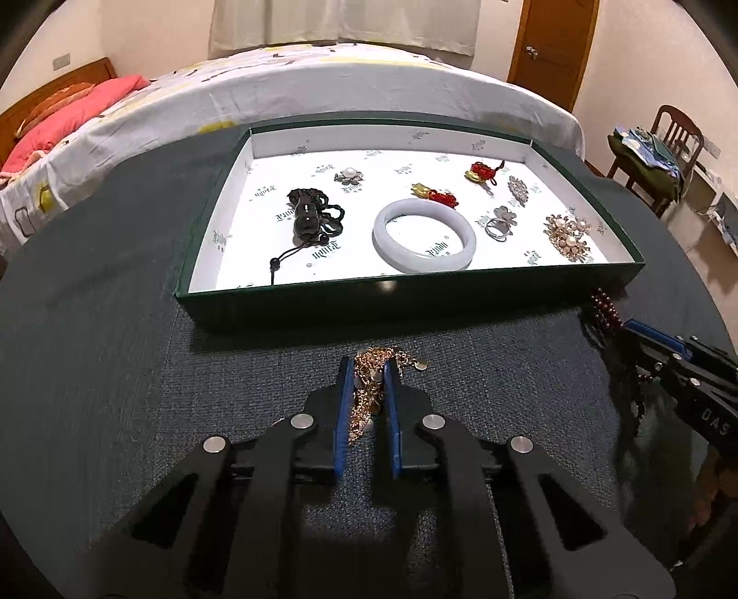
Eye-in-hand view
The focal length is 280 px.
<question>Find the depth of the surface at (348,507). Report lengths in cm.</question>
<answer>~9.2 centimeters</answer>
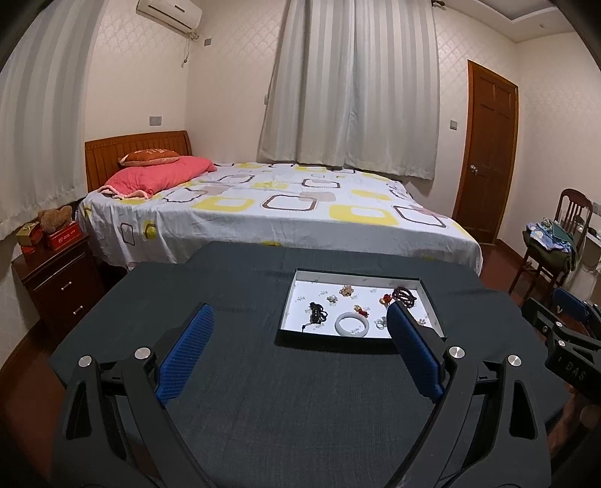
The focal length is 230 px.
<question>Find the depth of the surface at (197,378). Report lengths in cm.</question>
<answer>~30.5 centimeters</answer>
